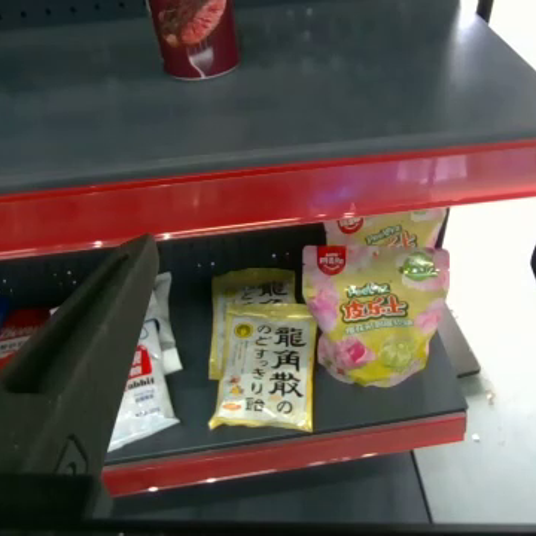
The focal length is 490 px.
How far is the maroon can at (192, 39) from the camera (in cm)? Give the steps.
Real size ~ 6.1 cm
Edge pixels: (158, 39), (235, 39)
Size in pixels = 235 - 158 = 77 px
Distance = focal length * real size / size in pixels = 490 * 6.1 / 77 = 38.8 cm
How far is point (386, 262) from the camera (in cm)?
58.8
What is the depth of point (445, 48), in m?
0.437
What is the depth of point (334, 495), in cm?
96.1
